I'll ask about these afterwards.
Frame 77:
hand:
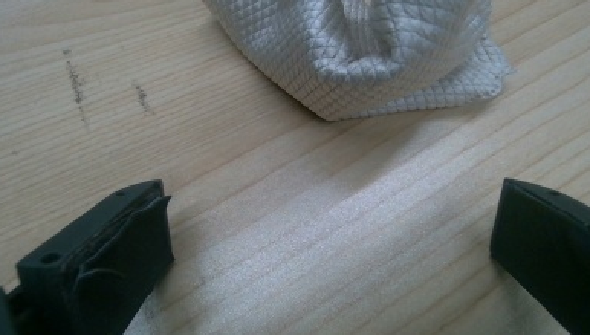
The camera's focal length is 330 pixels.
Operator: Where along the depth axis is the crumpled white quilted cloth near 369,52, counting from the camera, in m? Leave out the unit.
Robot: 0.084
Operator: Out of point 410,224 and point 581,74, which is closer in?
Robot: point 410,224
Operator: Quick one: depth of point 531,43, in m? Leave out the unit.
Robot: 0.134
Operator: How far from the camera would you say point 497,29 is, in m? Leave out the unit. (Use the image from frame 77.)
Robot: 0.138
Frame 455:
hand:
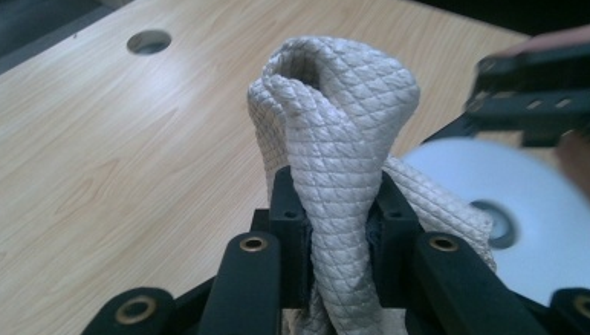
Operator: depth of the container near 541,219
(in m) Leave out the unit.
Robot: 0.123
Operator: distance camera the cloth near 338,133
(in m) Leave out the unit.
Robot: 0.081
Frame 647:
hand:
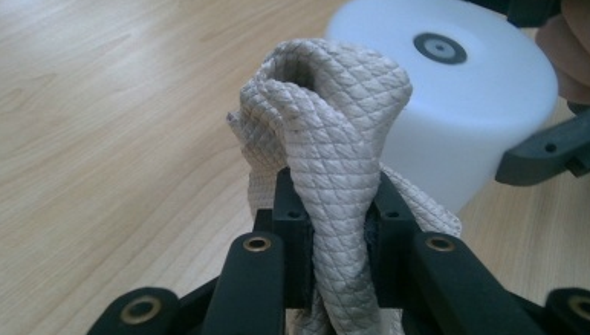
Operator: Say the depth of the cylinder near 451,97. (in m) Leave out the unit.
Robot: 0.096
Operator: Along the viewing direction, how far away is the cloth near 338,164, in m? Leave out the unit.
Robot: 0.081
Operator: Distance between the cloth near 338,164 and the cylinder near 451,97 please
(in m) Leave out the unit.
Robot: 0.042
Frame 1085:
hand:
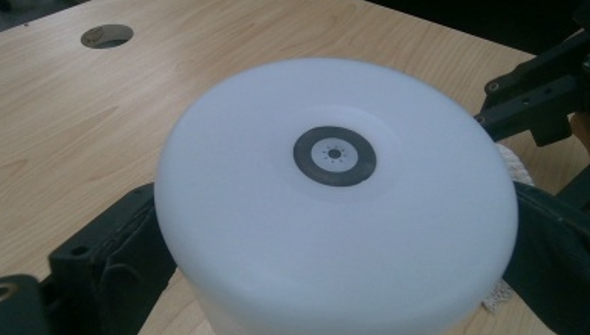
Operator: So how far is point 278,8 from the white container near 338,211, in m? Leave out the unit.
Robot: 0.389
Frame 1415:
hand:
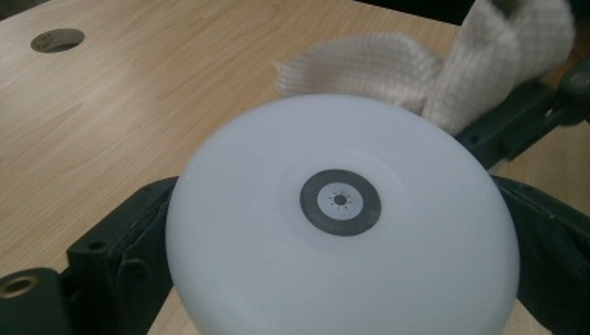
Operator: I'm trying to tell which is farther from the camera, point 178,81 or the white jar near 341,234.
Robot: point 178,81
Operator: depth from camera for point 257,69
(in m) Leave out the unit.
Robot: 0.322
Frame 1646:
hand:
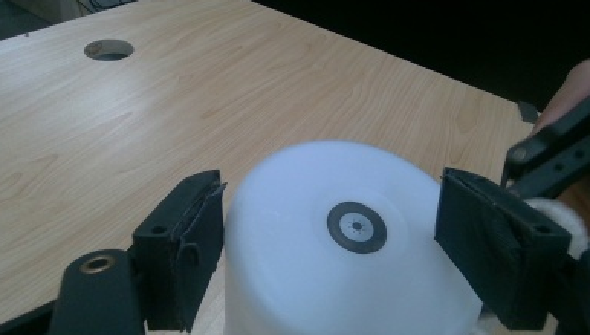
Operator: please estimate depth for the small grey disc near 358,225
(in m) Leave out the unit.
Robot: 0.091
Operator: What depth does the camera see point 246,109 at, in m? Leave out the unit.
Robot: 0.332
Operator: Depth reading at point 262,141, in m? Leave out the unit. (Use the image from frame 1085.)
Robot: 0.064
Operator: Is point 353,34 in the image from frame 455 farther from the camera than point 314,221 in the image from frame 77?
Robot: Yep.
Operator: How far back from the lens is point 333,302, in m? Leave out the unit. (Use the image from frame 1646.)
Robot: 0.076
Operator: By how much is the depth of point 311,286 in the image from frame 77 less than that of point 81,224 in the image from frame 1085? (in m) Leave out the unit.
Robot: 0.104
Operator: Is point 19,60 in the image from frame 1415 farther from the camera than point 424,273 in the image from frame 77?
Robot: Yep.
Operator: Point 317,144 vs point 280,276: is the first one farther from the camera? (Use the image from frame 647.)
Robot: Yep.
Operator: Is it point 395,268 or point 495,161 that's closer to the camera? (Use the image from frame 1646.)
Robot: point 395,268
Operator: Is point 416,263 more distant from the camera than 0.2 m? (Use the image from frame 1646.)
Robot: Nope.
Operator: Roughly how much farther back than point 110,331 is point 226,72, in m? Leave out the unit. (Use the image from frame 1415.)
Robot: 0.251
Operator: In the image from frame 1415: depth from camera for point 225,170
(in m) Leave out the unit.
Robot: 0.075
